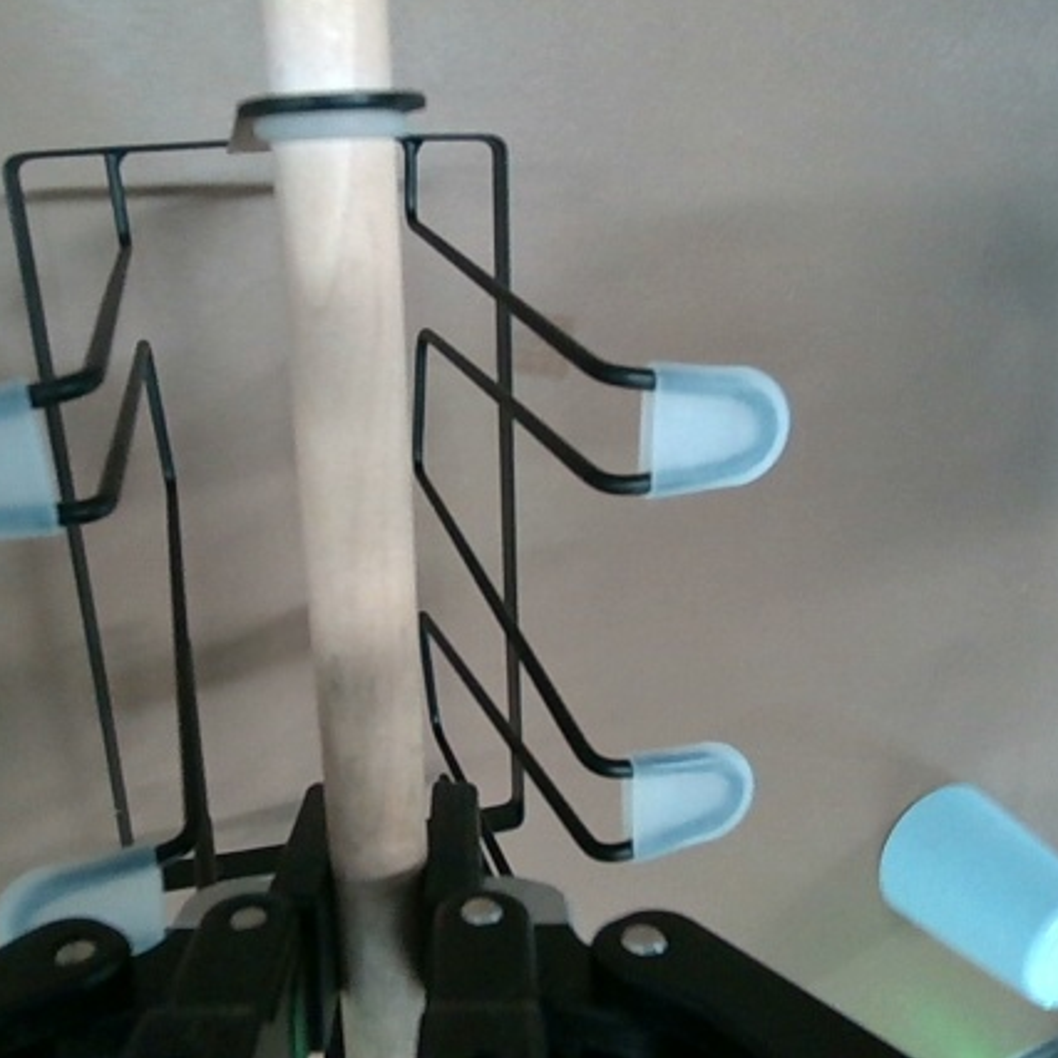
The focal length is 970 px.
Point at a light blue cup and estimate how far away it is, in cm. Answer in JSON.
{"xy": [967, 872], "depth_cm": 46.4}
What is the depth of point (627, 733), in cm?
42.2
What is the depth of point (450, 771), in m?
0.391
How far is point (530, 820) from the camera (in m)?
0.415
